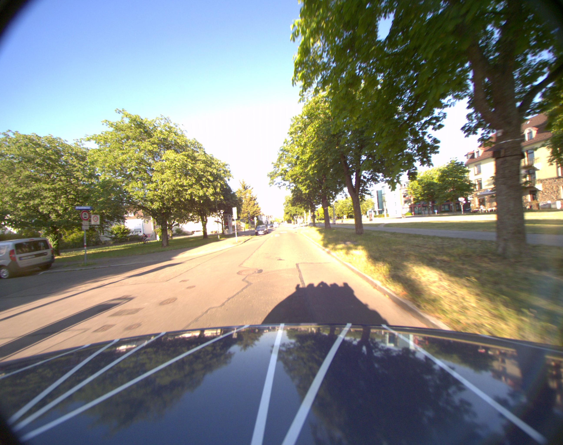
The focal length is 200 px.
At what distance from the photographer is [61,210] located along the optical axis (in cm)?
1614

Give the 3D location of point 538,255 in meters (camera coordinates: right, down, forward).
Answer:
(6.67, 0.80, 5.14)

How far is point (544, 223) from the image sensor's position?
12.2 metres

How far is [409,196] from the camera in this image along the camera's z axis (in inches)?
2993

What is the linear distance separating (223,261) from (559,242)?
12118 millimetres

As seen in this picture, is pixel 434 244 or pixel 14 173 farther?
pixel 14 173

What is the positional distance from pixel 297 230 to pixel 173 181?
20650 mm

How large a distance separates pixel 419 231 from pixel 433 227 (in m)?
4.09

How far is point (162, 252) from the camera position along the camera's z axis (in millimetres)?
14981

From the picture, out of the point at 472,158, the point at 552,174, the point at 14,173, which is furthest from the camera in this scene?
the point at 472,158

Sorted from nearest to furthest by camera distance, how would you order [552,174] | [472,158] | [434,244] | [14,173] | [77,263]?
[434,244] < [77,263] < [14,173] < [552,174] < [472,158]

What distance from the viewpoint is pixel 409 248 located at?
819 centimetres

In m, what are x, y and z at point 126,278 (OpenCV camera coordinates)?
(-5.95, 2.04, 7.52)

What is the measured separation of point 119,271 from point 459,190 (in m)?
46.2

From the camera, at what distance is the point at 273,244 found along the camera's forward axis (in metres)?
15.1

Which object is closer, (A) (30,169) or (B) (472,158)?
(A) (30,169)

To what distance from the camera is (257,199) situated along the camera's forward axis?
232 feet

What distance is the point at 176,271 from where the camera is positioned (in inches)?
317

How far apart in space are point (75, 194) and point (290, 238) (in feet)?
59.8

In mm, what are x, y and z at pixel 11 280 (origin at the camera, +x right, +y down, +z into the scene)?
(-13345, 2759, 9746)

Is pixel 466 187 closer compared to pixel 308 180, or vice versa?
pixel 308 180

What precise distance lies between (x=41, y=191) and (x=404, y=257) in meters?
26.1

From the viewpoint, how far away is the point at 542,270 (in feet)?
13.2
